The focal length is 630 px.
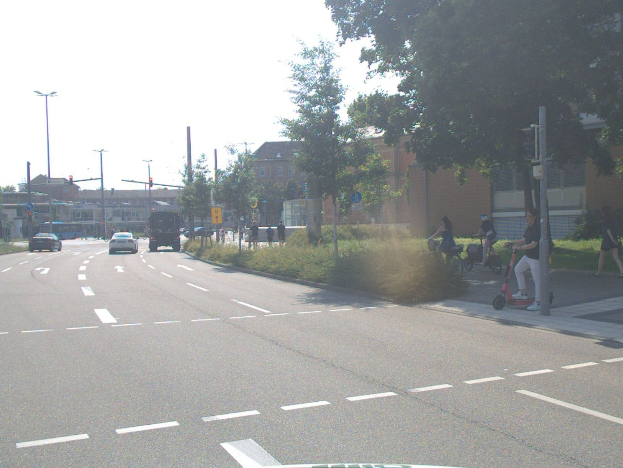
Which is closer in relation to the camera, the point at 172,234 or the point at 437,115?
the point at 437,115

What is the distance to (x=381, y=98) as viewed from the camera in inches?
983

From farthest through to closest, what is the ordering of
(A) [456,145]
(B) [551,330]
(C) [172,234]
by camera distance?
(C) [172,234] → (A) [456,145] → (B) [551,330]

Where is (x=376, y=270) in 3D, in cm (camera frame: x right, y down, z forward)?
(154, 82, 1481)

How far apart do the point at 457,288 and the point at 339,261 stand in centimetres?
378

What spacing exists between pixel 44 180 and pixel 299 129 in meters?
44.5

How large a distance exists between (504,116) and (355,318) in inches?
411

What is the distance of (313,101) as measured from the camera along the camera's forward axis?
18.8 m

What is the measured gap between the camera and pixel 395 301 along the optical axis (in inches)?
545

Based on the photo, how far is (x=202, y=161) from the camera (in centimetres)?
4101

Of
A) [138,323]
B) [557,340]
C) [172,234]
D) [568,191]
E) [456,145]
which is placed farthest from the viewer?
[172,234]

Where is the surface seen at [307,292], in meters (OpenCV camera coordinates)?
(-0.09, 1.46, 16.42)

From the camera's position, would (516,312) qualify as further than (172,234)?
No

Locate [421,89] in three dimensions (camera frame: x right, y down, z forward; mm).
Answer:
(3113, -3888, 17631)

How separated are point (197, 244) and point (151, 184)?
17.8 meters

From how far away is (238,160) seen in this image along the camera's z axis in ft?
98.5

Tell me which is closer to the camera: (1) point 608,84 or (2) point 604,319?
(2) point 604,319

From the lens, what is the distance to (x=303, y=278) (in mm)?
19280

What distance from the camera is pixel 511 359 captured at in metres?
7.67

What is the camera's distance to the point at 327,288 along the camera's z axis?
17.3 m

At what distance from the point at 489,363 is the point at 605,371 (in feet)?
4.13

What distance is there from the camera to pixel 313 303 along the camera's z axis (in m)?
13.9

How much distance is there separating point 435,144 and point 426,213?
17.4 meters
